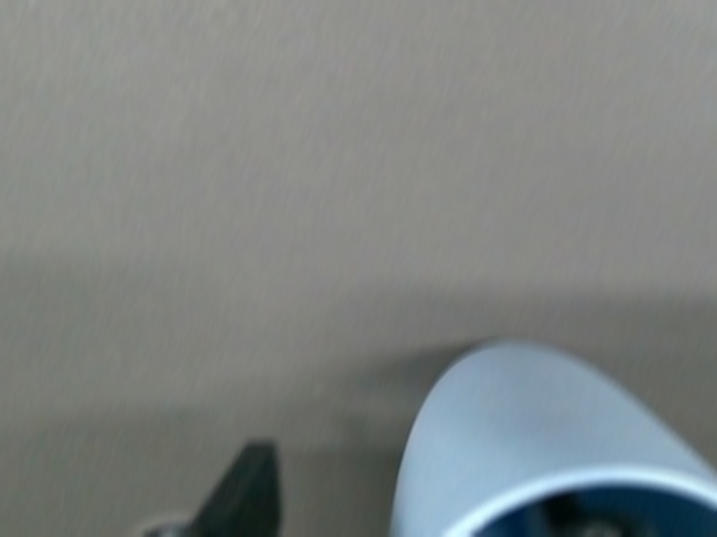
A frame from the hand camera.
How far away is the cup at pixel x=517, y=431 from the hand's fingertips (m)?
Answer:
0.042
